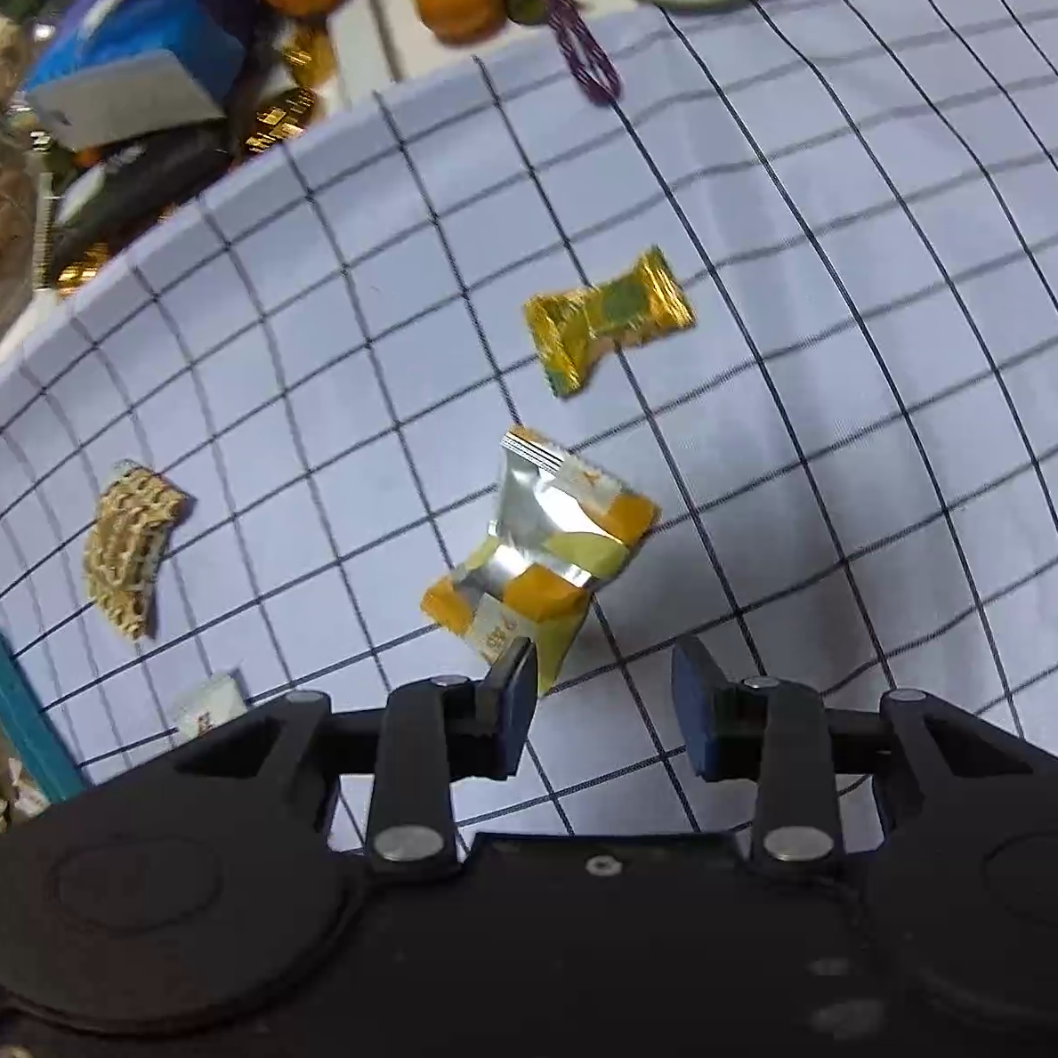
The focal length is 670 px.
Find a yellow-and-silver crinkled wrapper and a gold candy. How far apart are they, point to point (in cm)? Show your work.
Yellow-and-silver crinkled wrapper: at (569, 523), depth ≈ 20.3 cm
Gold candy: at (574, 327), depth ≈ 20.9 cm
Offset in the image plane ≈ 6.3 cm
Depth offset = 20.9 - 20.3 = 0.6 cm
Total distance = √(offset in the image plane² + depth offset²) = √(6.3² + 0.6²) = 6.3 cm
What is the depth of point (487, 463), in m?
0.23
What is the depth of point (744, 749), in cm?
9.0
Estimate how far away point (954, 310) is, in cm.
20.7
